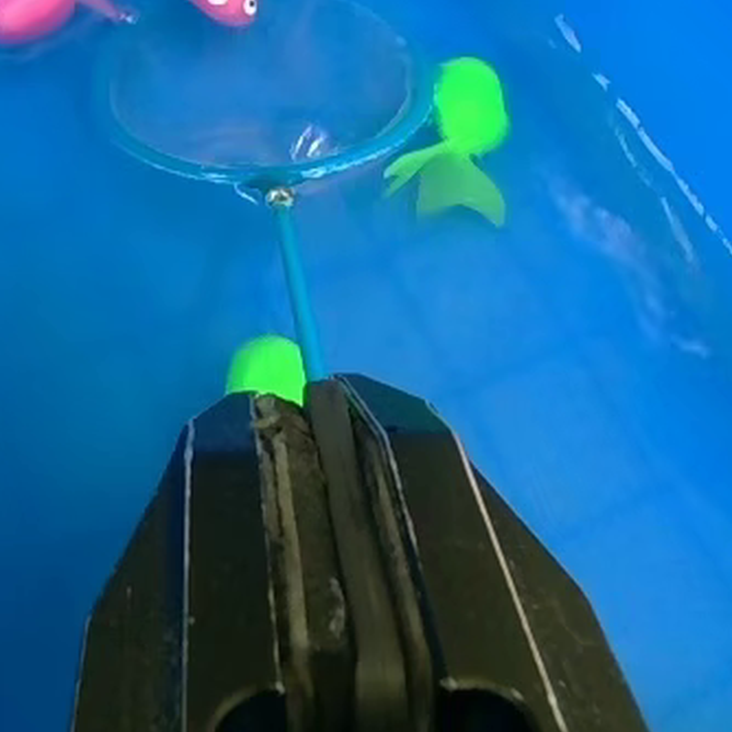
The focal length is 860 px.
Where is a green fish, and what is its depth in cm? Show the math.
Position in the image: (472, 117)
Opposite edges: (444, 210), (448, 63)
Apparent size = sqrt((448 - 444)^2 + (210 - 63)^2) = 147 px
Actual size ≈ 3.2 cm
Depth = focal length * actual size / apparent size = 860 * 3.2 / 147 = 18.7 cm
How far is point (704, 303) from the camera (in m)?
0.176
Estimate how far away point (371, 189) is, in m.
0.179
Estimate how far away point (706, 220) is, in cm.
17.7
